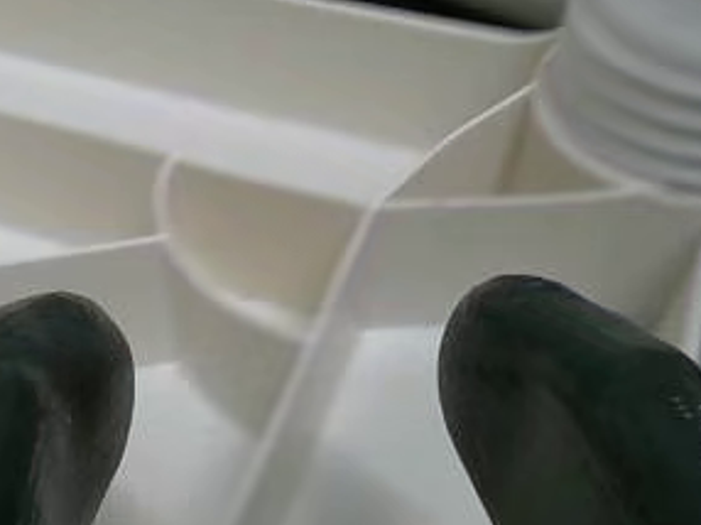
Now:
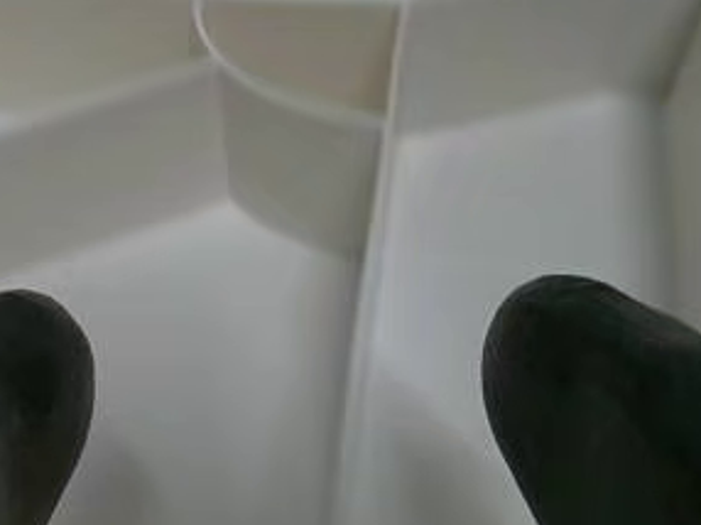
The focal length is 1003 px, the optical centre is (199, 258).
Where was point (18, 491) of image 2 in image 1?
on the gripper
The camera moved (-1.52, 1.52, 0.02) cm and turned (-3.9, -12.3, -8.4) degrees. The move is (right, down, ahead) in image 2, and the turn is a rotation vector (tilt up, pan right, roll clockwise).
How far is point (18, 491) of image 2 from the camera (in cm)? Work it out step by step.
Same point in image 1: it moves with the camera, so can't triangulate
Estimated depth ≈ 7.6 cm
